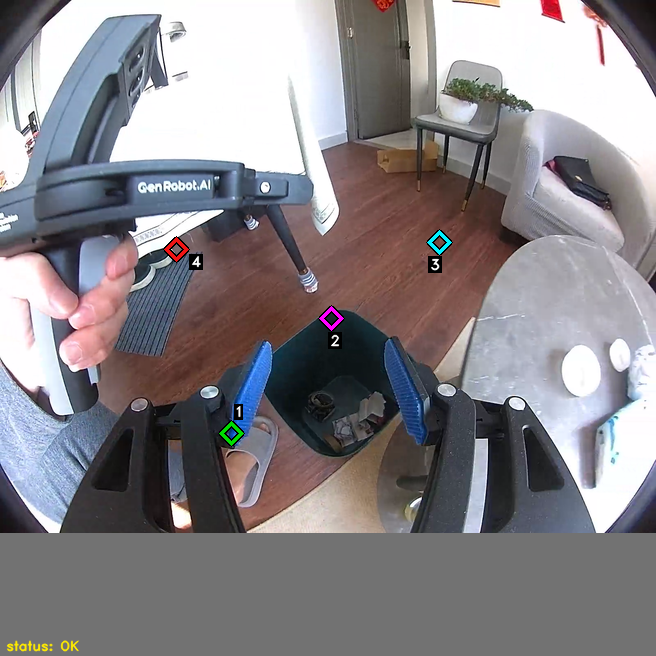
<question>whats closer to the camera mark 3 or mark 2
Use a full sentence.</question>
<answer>When mark 3 and mark 2 are compared by distance to the camera, the closer is mark 2.</answer>
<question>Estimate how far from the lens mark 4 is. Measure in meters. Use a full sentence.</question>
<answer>From the viewpoint of this photo, mark 4 is 1.161 m away.</answer>
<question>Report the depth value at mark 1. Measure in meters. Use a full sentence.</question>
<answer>From the viewpoint of this photo, mark 1 is 0.063 m away.</answer>
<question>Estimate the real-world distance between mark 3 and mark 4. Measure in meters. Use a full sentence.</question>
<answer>The Euclidean distance from mark 3 to mark 4 measures 1.291 m.</answer>
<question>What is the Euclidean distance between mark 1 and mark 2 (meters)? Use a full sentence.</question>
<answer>The 3D distance between mark 1 and mark 2 comes to 0.411 m.</answer>
